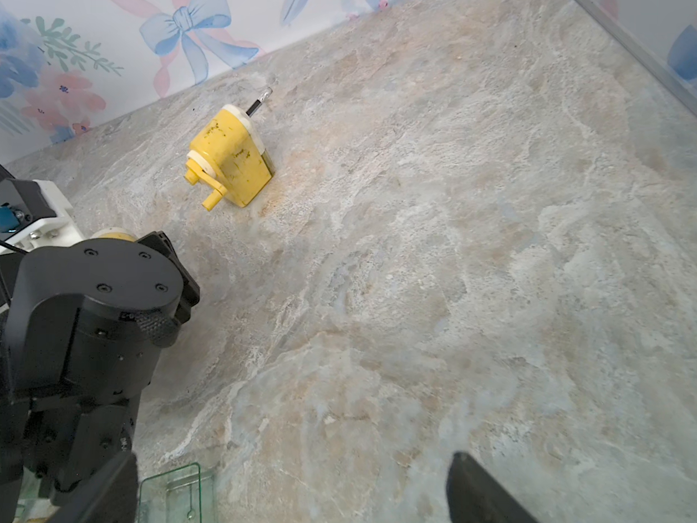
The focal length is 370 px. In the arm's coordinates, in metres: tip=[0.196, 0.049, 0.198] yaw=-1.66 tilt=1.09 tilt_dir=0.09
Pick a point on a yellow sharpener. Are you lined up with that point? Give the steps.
Yellow sharpener: pixel (227, 151)
Spot straight below the gripper: (392, 509)
Offset right in the image ~ -0.119 m
Offset up in the image ~ 0.282 m
Image right, in the arm's axes = (cos(yaw), sin(yaw)) = (cos(-1.66), sin(-1.66)) = (-0.089, -0.996)
Image up, in the arm's axes = (-sin(yaw), cos(yaw)) = (0.996, -0.089)
Move = offset right * image right + offset up * image up = -0.119 * (-0.089, -0.996) + 0.282 * (0.996, -0.089) = (0.291, 0.093) m
Target = tip + move = (0.196, 0.049) + (0.291, 0.093) = (0.487, 0.142) m
Length of the move = sqrt(0.291**2 + 0.093**2) = 0.305 m
Lined up (within 0.02 m)? 0.305 >= 0.02, so no
